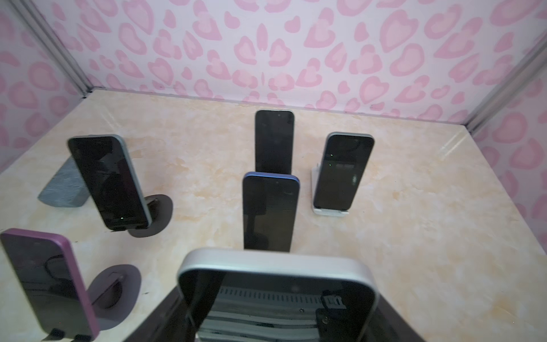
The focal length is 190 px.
Checking: how far is the spot at pixel <320, 245> from my camera right now? Round it. Don't use digits. Fourteen inches.
Could you estimate how far the spot at pixel <103, 238> is from the camera? Round it. Don't use digits. Fourteen inches.
Give me the depth of the spot at pixel <372, 224>. Round it. Don't use digits. Fourteen inches.
camera to the spot at pixel <348, 61> distance pls
Round it. Don't use digits. Nineteen inches.
How far is the spot at pixel <320, 245> away from the spot at pixel <103, 238>? Round it. Don't use digits. Fifteen inches.
What depth would a depth sensor at the camera report for the spot at pixel <158, 196>? Round it. Don't use digits. Sixteen inches.
